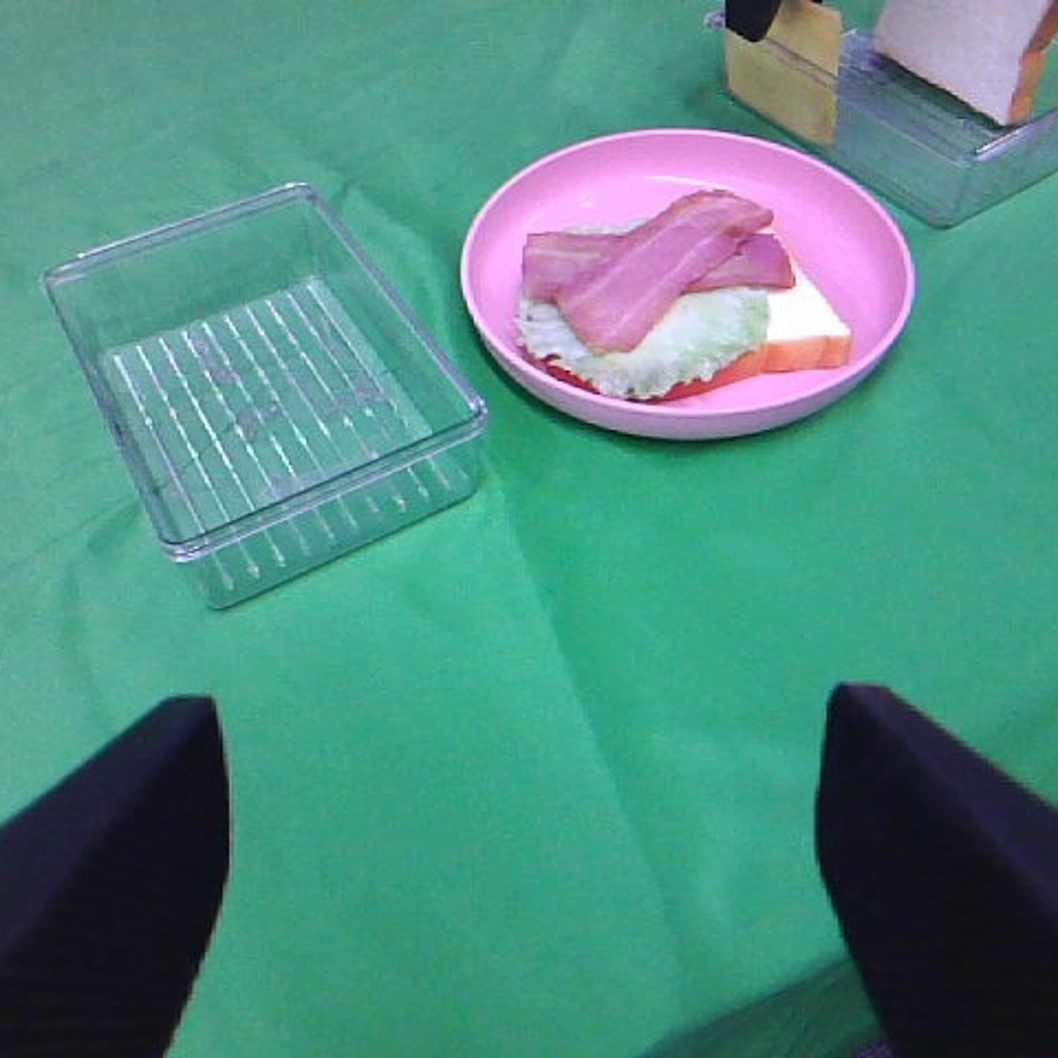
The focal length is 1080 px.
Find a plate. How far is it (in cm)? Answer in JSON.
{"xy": [622, 177], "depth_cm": 57.9}
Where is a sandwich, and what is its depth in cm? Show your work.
Pixel: (686, 303)
Edge pixels: (518, 327), (803, 272)
Size in the image = √((803 − 518)² + (327 − 272)²) = 290 px
True size ≈ 13.9 cm
Depth = focal length × true size / size in the image = 1080 × 13.9 / 290 = 51.8 cm
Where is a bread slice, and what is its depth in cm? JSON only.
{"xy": [979, 49], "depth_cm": 61.3}
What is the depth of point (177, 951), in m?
0.104
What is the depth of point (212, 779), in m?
0.114
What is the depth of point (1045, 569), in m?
0.429
